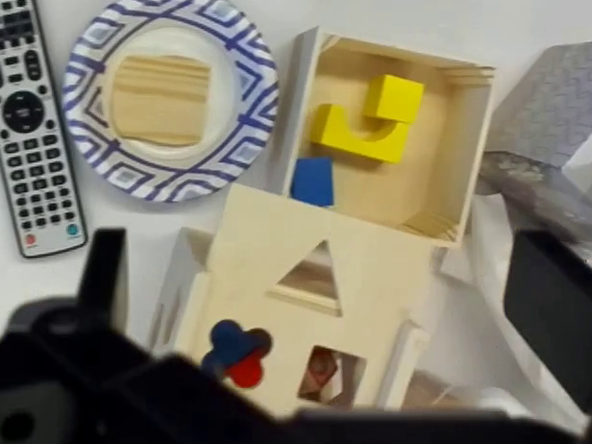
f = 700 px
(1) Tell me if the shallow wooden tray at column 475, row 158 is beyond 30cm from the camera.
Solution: Yes
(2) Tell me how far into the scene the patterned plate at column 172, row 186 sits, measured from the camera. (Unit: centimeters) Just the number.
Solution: 49.0
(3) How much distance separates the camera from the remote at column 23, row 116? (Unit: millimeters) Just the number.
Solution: 469
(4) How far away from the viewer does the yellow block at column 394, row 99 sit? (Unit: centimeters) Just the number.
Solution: 51.8
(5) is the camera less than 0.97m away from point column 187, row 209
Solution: Yes
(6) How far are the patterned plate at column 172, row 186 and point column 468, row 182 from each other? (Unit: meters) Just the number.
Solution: 0.204
